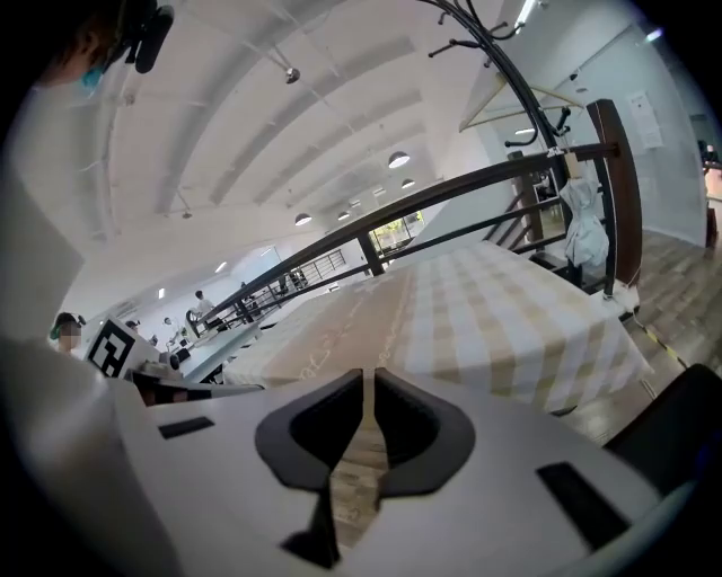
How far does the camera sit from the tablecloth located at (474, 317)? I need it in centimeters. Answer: 24.7 cm
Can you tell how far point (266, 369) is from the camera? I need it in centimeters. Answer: 38.5 cm
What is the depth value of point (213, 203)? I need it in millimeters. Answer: 3221 mm
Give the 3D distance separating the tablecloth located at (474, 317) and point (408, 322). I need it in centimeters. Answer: 12.1 cm
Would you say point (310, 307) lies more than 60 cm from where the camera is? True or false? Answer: True
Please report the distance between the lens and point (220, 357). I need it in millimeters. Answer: 777 mm
